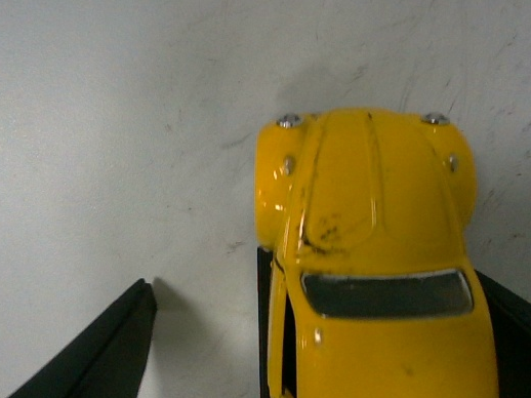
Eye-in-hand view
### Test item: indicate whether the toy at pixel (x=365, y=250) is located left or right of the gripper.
Right

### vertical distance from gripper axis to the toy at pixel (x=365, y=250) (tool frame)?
2.5 cm up

